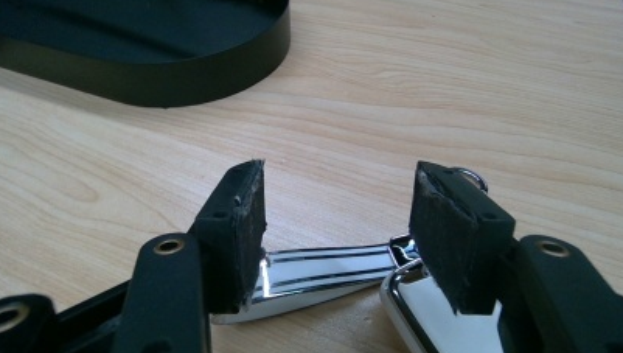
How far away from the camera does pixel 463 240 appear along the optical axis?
0.075 meters

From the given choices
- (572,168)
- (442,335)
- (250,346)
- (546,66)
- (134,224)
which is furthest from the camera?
(546,66)

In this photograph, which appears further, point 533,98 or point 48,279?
point 533,98

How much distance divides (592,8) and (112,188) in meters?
0.398

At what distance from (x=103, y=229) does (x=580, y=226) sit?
0.705 feet

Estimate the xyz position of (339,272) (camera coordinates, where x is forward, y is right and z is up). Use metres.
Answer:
(0.123, 0.010, -0.035)

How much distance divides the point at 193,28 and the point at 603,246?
0.281 meters

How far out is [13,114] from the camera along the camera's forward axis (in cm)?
19.6

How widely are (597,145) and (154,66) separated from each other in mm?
246

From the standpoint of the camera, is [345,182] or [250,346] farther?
[345,182]

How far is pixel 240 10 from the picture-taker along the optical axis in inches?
10.83

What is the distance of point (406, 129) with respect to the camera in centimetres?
19.1

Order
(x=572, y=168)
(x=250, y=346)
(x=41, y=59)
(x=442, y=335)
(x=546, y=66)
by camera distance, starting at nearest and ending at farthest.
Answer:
(x=442, y=335) → (x=250, y=346) → (x=572, y=168) → (x=41, y=59) → (x=546, y=66)

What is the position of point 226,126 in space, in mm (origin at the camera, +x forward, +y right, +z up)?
(191, -48, 28)

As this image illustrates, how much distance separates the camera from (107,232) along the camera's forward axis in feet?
0.484

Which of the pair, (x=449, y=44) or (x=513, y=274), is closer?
(x=513, y=274)

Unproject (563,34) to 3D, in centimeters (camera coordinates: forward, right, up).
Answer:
(26.4, 19.9, 11.2)

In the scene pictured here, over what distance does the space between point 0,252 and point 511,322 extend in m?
0.186

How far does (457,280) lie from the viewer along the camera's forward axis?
3.05 inches

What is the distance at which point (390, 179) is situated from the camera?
0.168 meters

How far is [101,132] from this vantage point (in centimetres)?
18.7

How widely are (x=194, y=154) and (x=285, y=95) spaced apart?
67 mm

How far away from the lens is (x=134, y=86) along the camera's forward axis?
0.620ft
